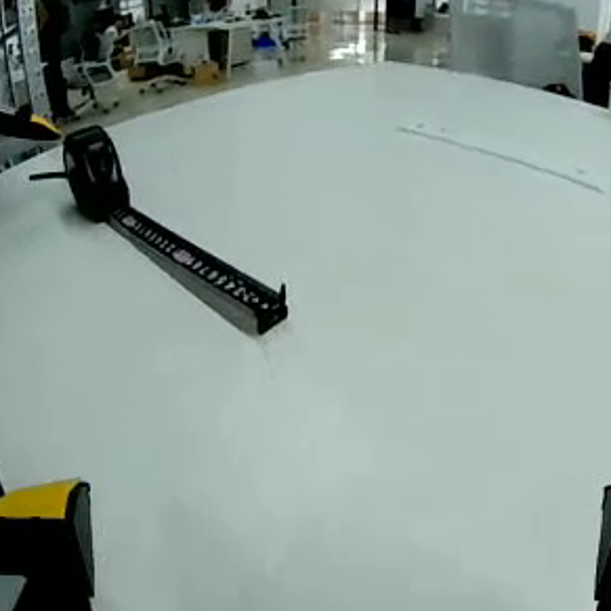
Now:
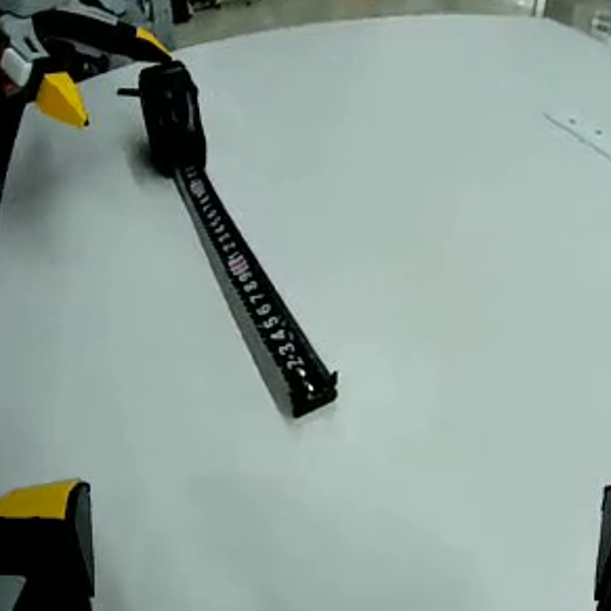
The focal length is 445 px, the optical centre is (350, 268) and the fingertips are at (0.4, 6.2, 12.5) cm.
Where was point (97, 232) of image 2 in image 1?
[44, 270]
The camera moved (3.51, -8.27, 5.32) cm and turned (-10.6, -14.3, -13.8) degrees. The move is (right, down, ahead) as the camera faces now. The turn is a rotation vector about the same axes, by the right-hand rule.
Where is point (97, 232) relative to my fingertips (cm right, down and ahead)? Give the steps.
In image 1: (44, 270)
Lens distortion: too large to triangulate
Depth ≈ 29.3 cm
Right of the camera ≈ -18.8 cm
Down from the camera ≈ -2.7 cm
Offset = (right, down, depth) − fingertips = (-18.8, -2.7, 29.3) − (0.4, 6.2, 12.5) = (-19.2, -8.9, 16.8) cm
Between the fingers? no
